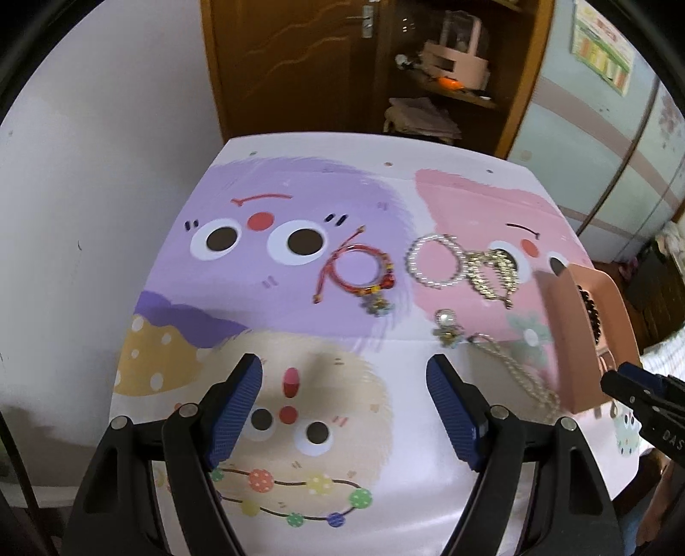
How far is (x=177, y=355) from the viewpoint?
0.676 feet

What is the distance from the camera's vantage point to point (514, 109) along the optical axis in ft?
1.837

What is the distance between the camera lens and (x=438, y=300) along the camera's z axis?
0.250m

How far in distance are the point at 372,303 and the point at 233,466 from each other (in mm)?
190

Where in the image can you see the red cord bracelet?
(358, 270)

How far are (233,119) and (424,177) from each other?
1341 millimetres

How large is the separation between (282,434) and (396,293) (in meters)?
0.164

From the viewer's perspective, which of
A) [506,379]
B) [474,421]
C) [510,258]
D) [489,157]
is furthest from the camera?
[489,157]

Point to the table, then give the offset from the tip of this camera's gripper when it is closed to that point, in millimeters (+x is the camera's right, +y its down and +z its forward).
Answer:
[300,148], offset (-69, -279, 273)

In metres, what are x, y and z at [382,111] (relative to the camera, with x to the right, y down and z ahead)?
(0.223, -0.955, 1.163)

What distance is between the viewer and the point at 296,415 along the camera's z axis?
0.615 feet

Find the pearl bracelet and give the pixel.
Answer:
(433, 263)

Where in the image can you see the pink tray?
(574, 342)

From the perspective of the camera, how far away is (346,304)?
244 millimetres

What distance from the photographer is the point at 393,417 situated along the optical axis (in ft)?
0.620

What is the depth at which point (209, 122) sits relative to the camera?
105.9 cm

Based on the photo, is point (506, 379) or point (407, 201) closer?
point (506, 379)

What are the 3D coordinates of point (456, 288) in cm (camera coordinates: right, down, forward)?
(12.1, -0.2, 25.9)

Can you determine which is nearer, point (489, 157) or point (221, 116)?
point (489, 157)

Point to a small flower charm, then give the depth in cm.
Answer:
(448, 327), 23.4 cm

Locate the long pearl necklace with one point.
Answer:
(518, 372)

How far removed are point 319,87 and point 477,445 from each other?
1.480m

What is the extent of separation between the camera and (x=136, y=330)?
21.5 centimetres
